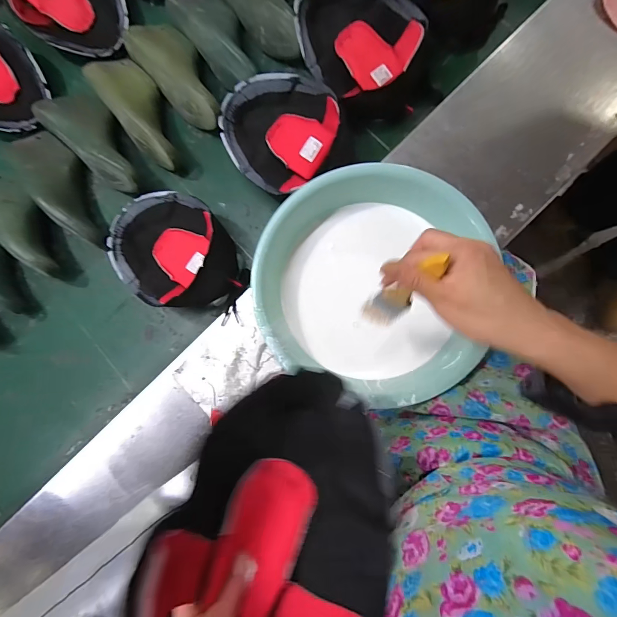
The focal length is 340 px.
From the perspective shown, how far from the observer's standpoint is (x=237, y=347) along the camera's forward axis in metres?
0.560

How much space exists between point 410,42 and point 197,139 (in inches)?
15.66

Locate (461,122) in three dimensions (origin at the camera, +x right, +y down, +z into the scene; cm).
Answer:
(24.9, -30.4, 56.0)

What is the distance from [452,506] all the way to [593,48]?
742 millimetres

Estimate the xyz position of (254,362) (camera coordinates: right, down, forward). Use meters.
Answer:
(-0.086, 0.086, 0.547)

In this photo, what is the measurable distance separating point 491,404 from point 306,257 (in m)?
0.304

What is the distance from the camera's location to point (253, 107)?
588mm

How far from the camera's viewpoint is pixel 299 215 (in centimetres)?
46.2

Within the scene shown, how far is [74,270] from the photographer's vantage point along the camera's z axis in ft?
2.011

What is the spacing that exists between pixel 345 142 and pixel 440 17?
286 millimetres

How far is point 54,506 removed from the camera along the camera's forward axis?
0.557 meters

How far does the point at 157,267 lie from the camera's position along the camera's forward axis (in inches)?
22.61

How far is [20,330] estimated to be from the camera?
2.035 ft

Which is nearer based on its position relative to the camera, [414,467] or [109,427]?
[414,467]

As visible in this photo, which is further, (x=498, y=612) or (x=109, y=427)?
(x=109, y=427)

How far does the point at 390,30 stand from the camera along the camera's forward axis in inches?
22.55

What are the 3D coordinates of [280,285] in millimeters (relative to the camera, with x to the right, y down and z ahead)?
(-40, -33, 494)

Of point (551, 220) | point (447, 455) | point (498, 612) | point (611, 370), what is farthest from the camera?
point (551, 220)

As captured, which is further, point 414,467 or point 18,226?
point 18,226

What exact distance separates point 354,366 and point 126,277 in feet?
1.294

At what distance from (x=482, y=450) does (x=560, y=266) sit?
1130 millimetres

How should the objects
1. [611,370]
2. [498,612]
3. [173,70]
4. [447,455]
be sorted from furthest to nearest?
[173,70] > [447,455] > [611,370] > [498,612]

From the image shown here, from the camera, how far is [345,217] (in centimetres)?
50.5
